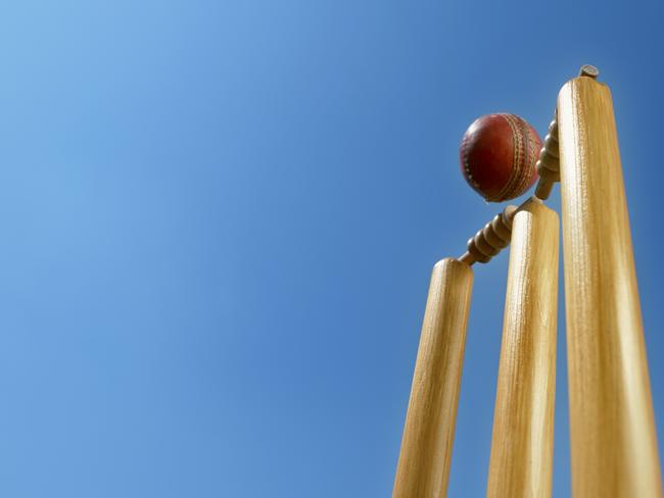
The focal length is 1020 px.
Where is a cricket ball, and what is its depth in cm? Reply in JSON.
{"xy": [500, 156], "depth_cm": 82.8}
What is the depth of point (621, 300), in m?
0.573
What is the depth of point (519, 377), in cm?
68.7
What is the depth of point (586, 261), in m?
0.587
